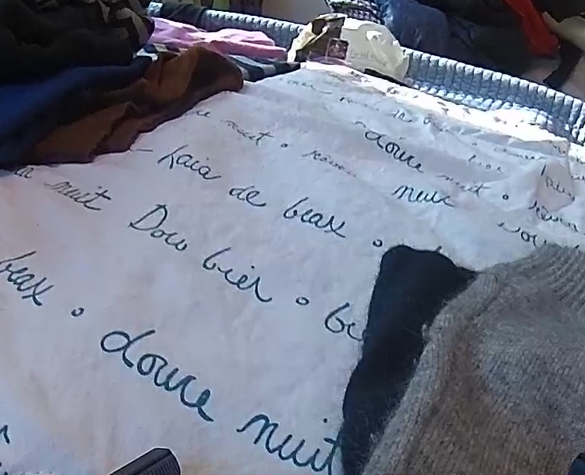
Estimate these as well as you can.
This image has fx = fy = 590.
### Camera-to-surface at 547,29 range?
66.7 inches

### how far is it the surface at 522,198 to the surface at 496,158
3.9 inches

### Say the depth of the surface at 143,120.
15.3 inches

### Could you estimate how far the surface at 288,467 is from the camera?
6.3 inches

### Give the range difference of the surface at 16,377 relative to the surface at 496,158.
-11.4 inches

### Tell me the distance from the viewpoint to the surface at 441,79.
36.9 inches

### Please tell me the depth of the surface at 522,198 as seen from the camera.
14.6 inches

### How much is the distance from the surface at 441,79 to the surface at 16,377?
35.0 inches

